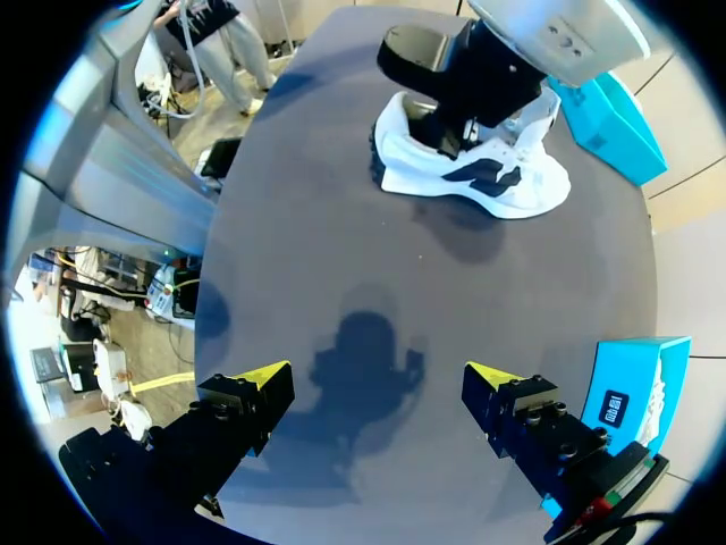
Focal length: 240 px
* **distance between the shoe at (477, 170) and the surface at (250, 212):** 11.6in
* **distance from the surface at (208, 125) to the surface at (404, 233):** 77.3in
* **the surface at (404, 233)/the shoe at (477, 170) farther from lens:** The surface at (404, 233)
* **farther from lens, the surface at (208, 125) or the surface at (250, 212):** The surface at (208, 125)
